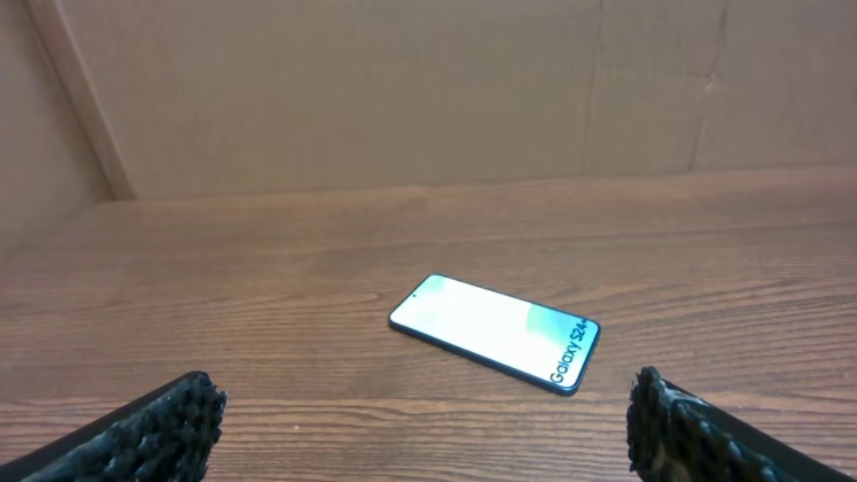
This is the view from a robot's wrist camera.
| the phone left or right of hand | right |
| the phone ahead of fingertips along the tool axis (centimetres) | 19.8 |
